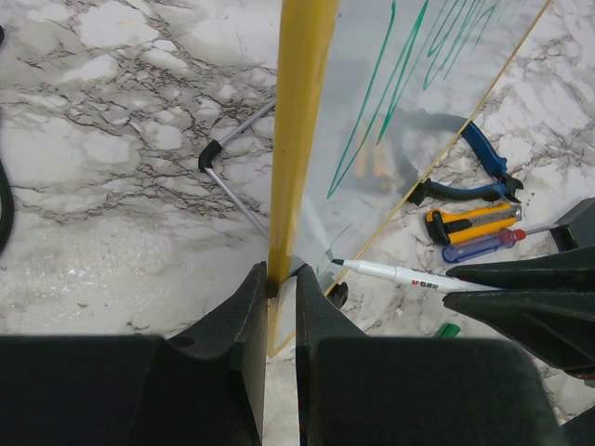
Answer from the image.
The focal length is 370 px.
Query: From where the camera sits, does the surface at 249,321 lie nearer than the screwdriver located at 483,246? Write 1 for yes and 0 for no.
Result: 1
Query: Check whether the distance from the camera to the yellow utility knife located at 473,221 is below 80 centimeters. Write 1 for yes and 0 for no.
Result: 1
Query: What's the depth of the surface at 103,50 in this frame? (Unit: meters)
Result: Approximately 0.282 meters.
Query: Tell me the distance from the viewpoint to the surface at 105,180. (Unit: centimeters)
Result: I'd say 26.7 centimeters.
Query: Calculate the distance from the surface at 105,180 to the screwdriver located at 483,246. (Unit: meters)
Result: 0.371 meters or so.
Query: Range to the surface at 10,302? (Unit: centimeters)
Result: It's about 23.2 centimeters away.
